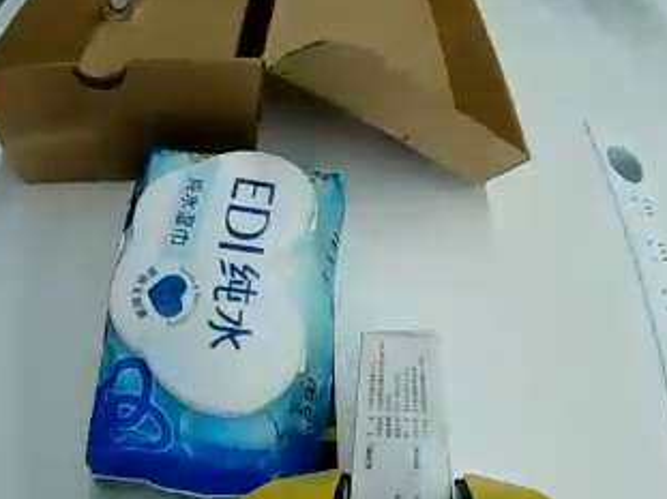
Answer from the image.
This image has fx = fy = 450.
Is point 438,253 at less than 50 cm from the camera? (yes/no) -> yes
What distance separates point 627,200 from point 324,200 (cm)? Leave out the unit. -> 26.5
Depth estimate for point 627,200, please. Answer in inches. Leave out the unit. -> 12.2
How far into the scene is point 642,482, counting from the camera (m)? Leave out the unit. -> 0.205
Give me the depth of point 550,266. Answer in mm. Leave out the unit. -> 267
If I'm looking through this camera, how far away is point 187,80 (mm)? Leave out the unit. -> 184
